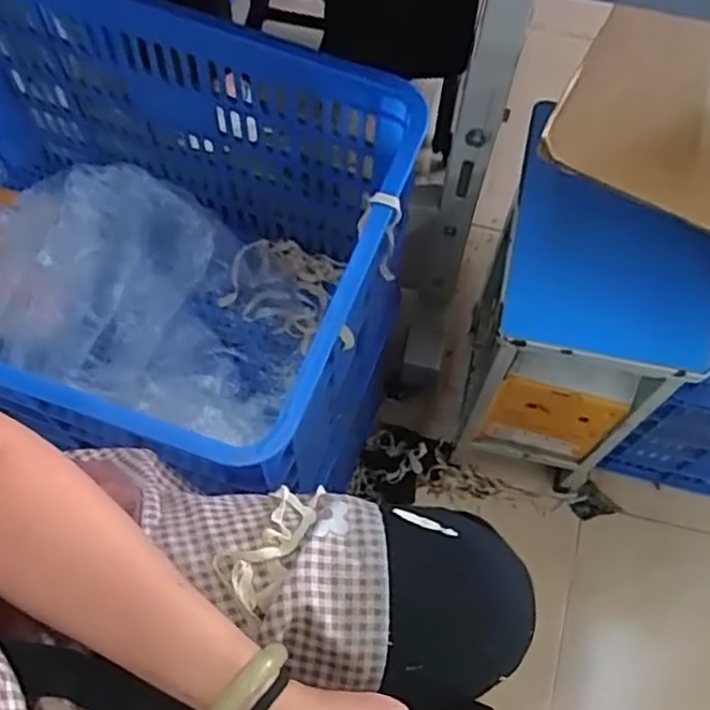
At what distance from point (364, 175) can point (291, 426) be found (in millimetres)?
378

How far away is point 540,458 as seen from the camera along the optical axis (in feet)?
3.40

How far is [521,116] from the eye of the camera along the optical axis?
1170 mm

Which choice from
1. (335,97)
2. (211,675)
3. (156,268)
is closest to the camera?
(211,675)

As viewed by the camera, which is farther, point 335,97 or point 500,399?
point 500,399

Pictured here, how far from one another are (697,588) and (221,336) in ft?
2.82

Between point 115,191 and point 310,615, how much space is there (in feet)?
2.14

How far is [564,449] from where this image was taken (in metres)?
1.01

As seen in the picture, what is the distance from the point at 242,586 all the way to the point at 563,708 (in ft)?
2.59

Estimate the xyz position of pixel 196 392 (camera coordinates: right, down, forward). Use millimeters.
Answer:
(-195, 57, 859)

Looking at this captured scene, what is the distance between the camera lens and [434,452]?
111.6 cm

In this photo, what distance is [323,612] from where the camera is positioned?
0.39 m

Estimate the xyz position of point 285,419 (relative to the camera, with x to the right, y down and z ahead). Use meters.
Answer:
(-0.056, 0.060, 0.563)

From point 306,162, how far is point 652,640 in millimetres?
880

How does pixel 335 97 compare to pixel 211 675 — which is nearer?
pixel 211 675

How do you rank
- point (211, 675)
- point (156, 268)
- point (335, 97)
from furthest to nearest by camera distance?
1. point (156, 268)
2. point (335, 97)
3. point (211, 675)

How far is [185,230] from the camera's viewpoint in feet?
3.09

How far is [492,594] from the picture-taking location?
0.41 meters

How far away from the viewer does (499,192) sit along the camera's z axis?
1.30 meters

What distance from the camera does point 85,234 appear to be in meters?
0.85

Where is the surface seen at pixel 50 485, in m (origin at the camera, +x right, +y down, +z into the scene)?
(-0.162, 0.073, 0.356)

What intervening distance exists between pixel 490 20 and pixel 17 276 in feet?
1.85
